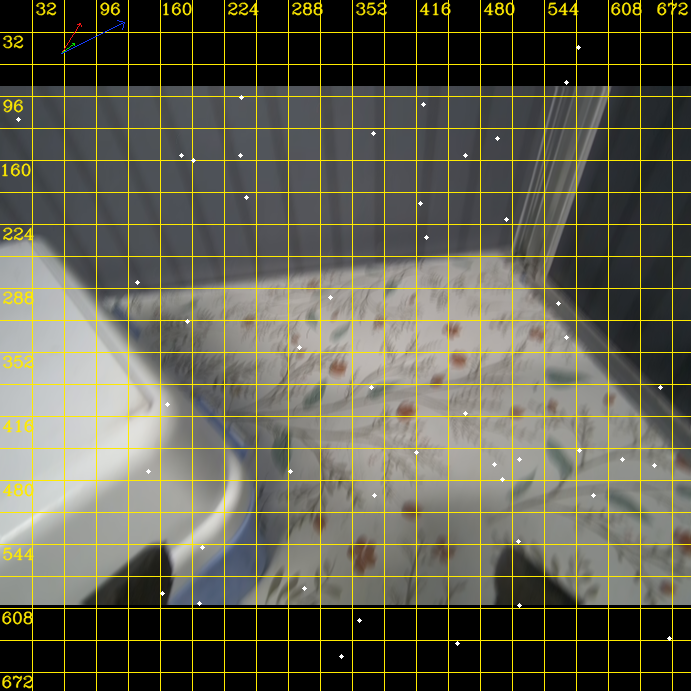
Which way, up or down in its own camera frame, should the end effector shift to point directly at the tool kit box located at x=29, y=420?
Up

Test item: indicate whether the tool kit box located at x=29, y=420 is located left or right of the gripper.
Left

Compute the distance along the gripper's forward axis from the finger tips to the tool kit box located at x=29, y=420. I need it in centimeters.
Approximately 4.0 centimeters

